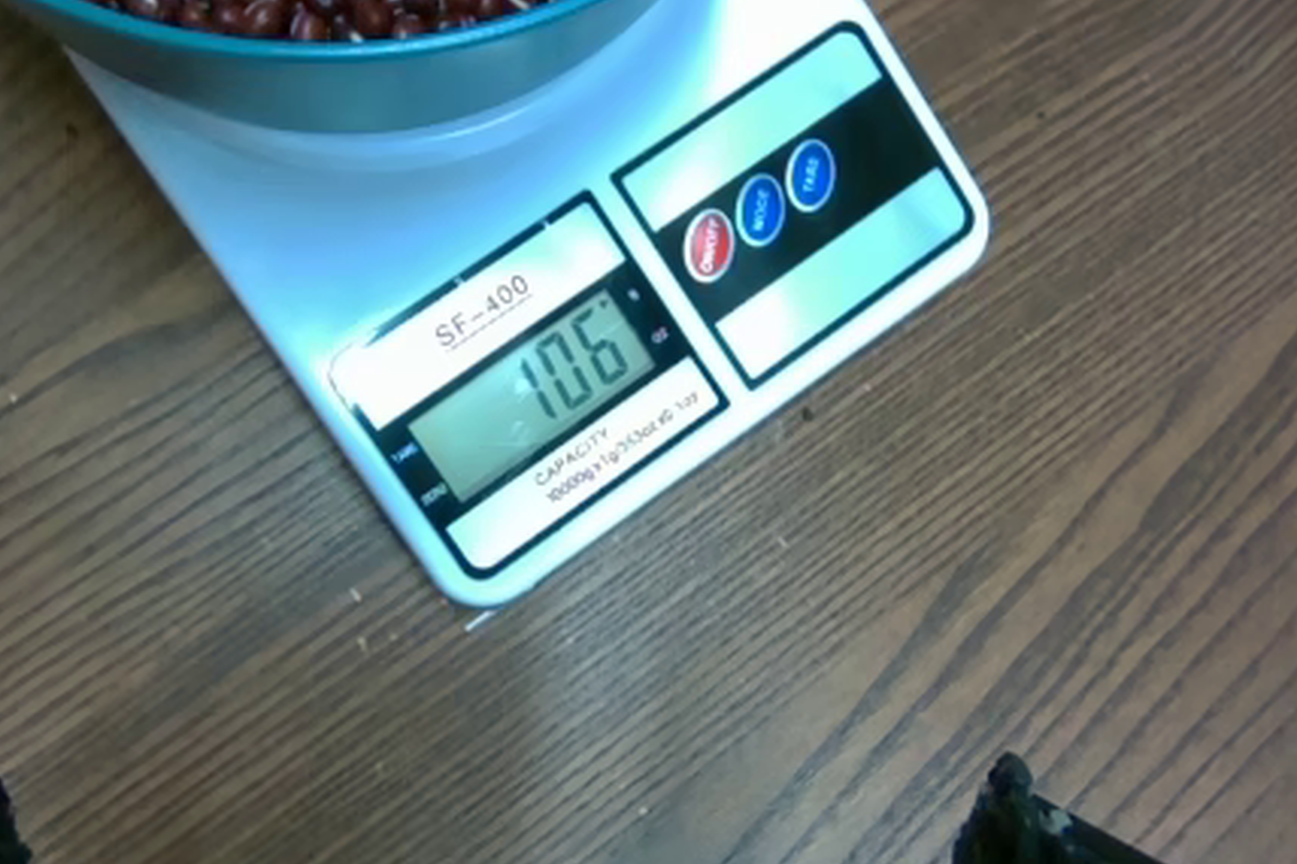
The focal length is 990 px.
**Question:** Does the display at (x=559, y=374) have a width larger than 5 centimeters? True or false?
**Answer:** false

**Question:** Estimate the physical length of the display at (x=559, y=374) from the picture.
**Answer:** From one end to the other, the display at (x=559, y=374) is roughly 5 centimeters.

